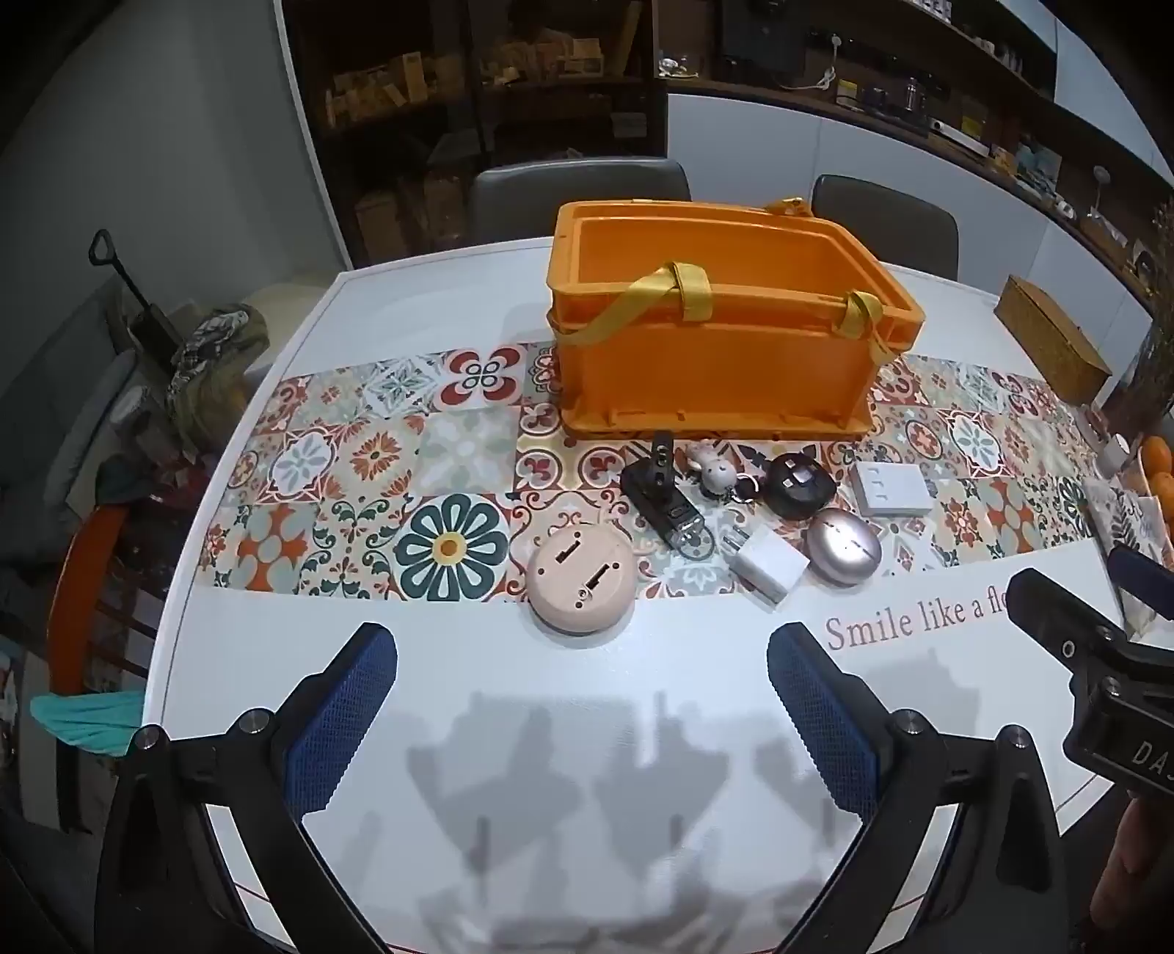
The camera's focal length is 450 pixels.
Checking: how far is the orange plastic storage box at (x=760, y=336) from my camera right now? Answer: 28.6 cm
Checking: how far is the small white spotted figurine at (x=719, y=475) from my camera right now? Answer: 32.4 cm
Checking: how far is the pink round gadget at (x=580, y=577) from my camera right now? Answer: 27.6 cm
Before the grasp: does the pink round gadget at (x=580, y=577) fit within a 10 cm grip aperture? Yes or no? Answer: yes
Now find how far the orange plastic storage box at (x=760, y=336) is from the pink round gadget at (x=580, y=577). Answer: 20.7 cm
